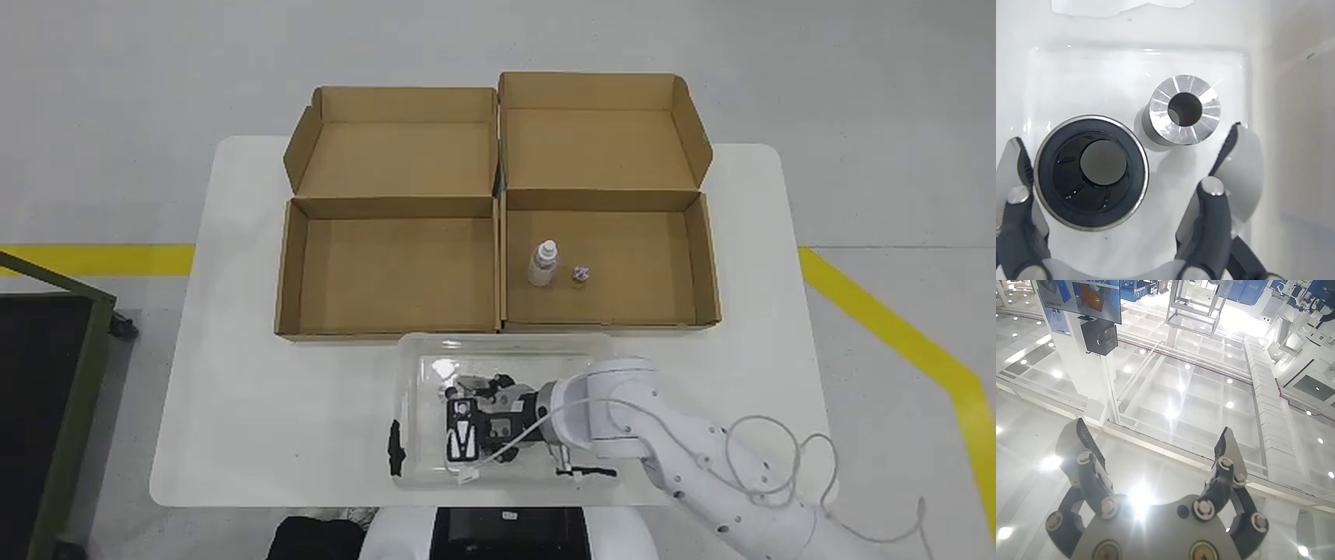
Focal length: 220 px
Measured from the camera, the silver slotted sleeve at (1160, 114) is 120mm away.
Measured from the camera, the black ringed cylinder at (1066, 178) is 99mm away.
Measured from the camera, the point at (1145, 53) is 169mm away.
Measured from the camera, the point at (1162, 91) is 120mm away.
Measured from the camera, the point at (1124, 154) is 101mm away.
